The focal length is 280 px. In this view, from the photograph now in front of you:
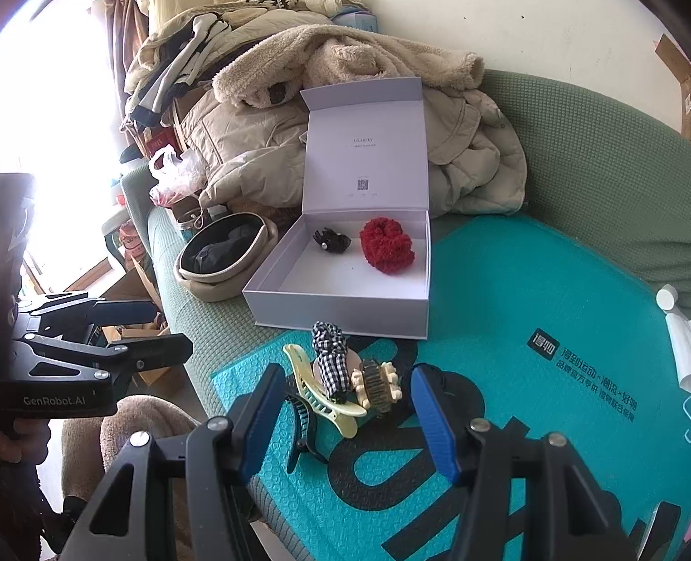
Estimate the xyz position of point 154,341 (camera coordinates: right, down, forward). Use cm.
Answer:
(-10.5, 3.2, 12.5)

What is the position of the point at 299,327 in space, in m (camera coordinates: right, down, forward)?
(-0.058, 0.060, 0.347)

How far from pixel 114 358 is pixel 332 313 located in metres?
0.241

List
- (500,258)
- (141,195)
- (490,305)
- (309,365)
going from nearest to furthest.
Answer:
(309,365) → (490,305) → (500,258) → (141,195)

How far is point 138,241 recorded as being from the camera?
111.3 cm

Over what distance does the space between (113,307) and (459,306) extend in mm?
374

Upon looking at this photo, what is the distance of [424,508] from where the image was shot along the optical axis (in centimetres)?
16.8

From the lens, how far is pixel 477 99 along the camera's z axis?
17.82 inches

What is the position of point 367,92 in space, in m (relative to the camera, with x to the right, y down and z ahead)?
(0.040, -0.354, 0.436)

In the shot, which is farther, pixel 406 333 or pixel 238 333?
pixel 238 333

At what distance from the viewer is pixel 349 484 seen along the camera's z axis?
0.643 ft

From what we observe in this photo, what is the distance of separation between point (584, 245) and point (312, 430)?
1.925 ft

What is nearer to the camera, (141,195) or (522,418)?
(522,418)

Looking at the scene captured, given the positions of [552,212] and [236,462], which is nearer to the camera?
[236,462]

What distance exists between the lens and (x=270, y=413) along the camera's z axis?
91mm

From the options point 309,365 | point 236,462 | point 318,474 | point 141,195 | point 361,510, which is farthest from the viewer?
point 141,195

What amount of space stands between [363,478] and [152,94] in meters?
0.980

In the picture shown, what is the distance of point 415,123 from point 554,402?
18.95 inches

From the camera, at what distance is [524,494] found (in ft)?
0.499

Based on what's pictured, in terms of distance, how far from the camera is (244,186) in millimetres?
473

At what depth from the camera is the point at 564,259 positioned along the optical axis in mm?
385

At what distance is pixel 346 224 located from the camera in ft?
1.609

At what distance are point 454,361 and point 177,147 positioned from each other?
43.32 inches
